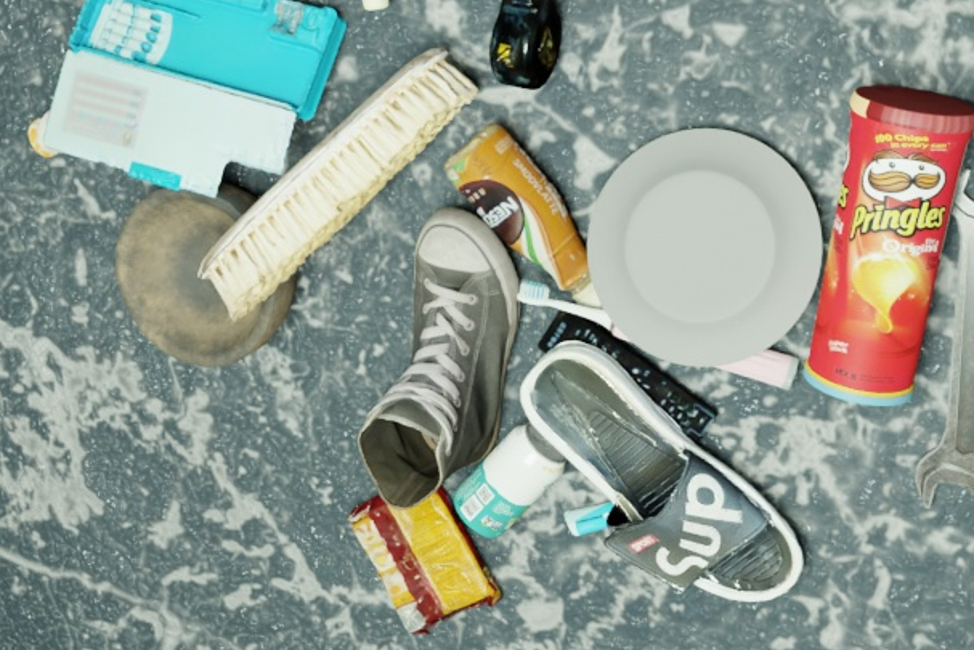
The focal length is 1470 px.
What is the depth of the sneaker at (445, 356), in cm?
117.9
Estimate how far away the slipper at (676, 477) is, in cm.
115.3
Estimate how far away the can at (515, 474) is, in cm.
122.3
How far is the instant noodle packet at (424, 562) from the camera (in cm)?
128.4
